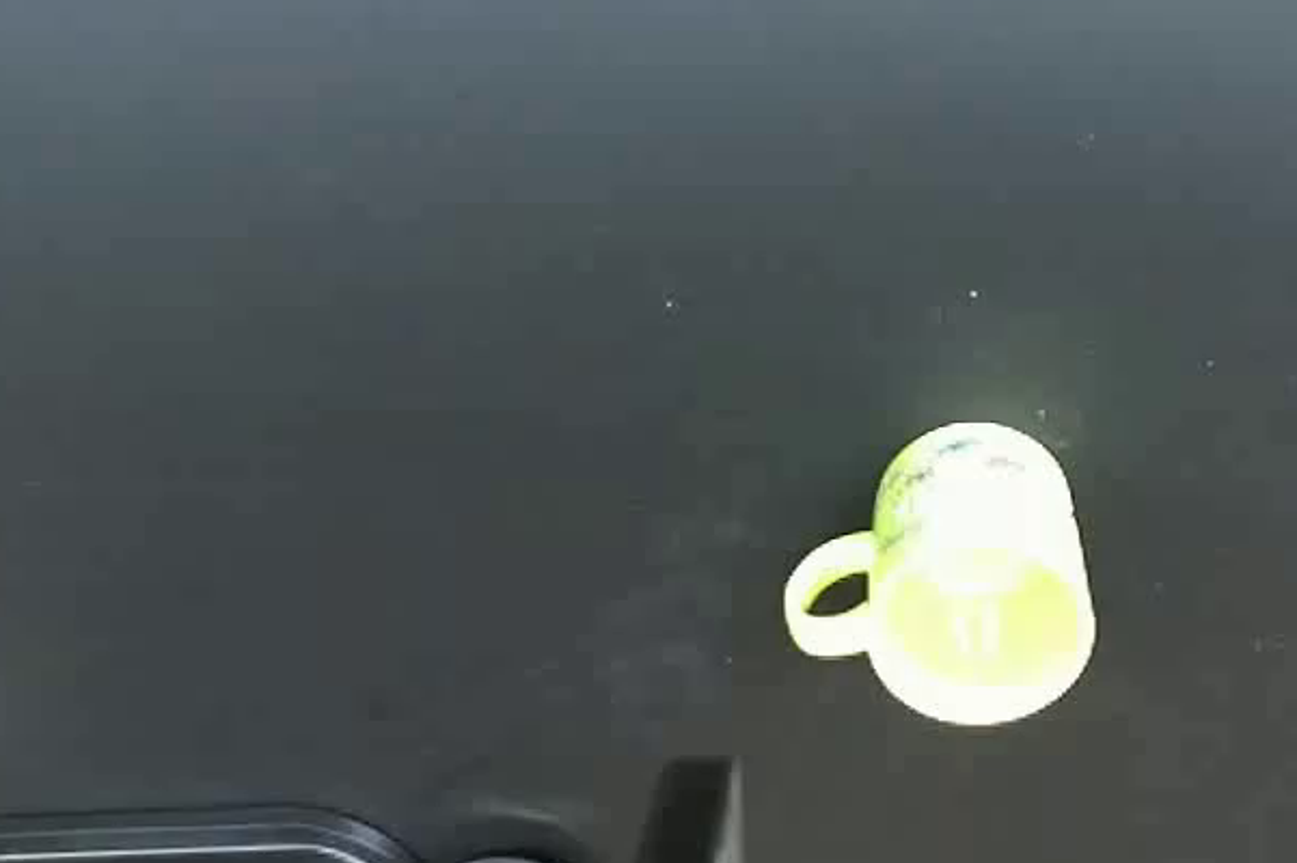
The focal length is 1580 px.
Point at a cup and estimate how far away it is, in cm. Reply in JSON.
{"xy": [970, 626], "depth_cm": 65.0}
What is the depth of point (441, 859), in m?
0.810
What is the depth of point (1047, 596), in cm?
62.0
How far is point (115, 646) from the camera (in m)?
0.736
